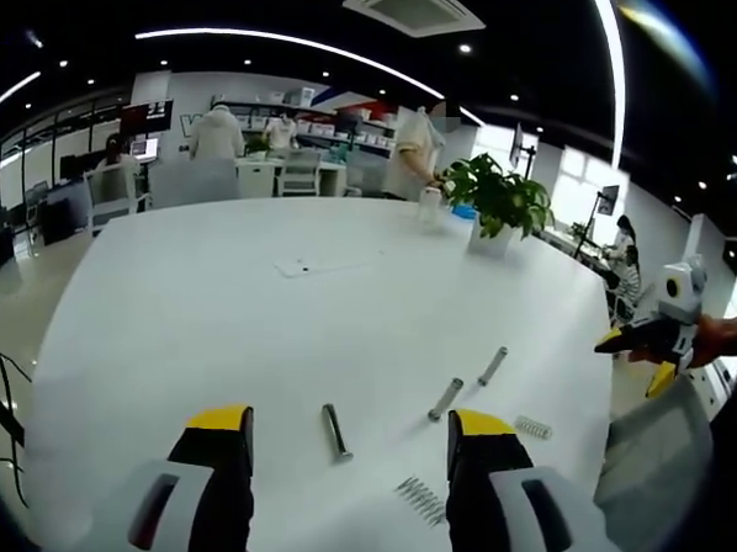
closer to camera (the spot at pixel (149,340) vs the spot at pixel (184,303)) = the spot at pixel (149,340)
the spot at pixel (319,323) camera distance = 348 millimeters
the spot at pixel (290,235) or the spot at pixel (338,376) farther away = the spot at pixel (290,235)
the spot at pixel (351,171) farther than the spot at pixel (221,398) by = 2207 millimeters
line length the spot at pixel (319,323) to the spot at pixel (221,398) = 171 millimeters
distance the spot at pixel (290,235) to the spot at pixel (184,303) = 347 millimeters
